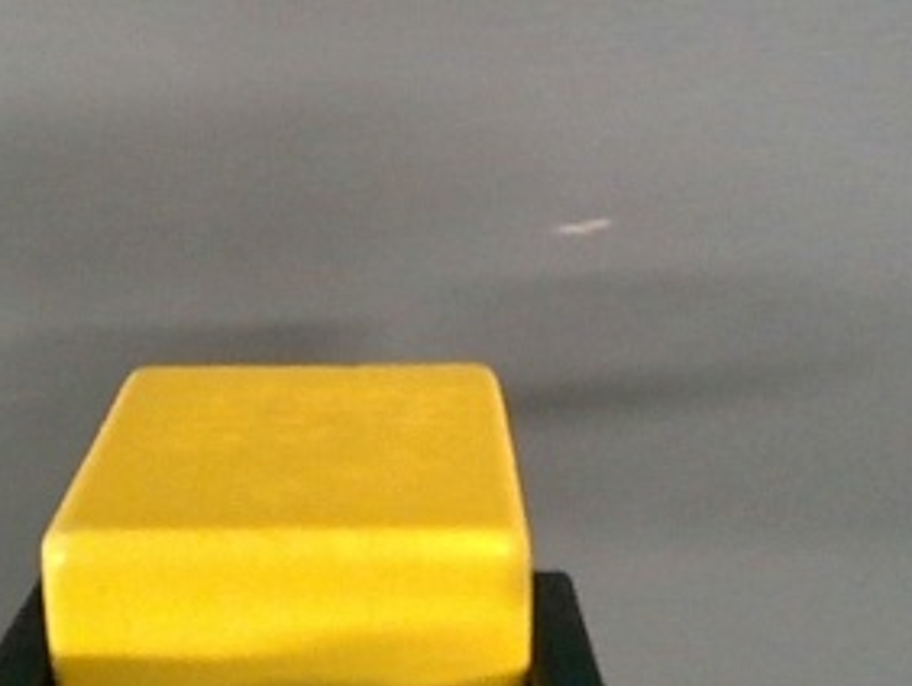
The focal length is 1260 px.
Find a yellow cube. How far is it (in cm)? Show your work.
Location: (282, 548)
Opposite edges: (53, 653), (528, 653)
Apparent span = 528 - 53 = 475 px
Physical span ~ 4.8 cm
Distance from the camera = focal length * physical span / apparent span = 1260 * 4.8 / 475 = 12.7 cm
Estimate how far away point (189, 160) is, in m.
0.240
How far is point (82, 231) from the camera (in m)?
0.244
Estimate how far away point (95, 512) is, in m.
0.129
